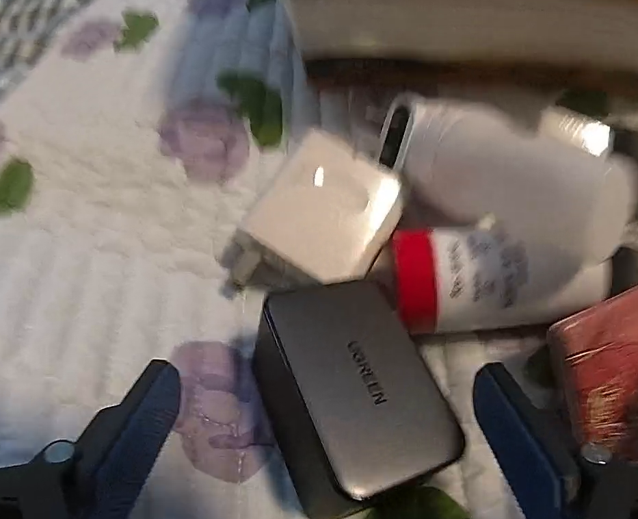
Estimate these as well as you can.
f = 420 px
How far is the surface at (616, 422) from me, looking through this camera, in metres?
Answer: 0.097 metres.
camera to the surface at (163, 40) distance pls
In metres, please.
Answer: 0.202 metres.
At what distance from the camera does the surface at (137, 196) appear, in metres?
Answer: 0.158 metres.
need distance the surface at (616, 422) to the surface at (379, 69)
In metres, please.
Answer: 0.164 metres.
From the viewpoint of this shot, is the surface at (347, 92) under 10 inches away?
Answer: Yes.
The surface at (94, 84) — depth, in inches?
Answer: 6.9 inches.
